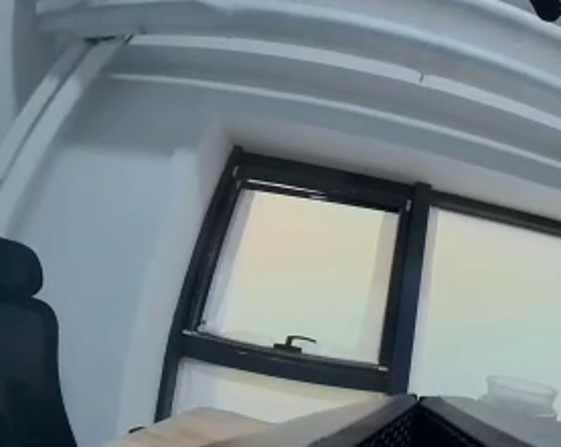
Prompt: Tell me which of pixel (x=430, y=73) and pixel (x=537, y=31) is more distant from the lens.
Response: Pixel (x=430, y=73) sits farther back.

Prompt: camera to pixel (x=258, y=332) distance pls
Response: It's about 130.6 centimeters away.

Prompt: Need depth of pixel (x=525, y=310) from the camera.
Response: That's 107.5 centimeters.

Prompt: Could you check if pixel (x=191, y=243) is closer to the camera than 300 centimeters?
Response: yep

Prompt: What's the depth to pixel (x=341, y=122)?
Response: 122.5 centimeters or so.

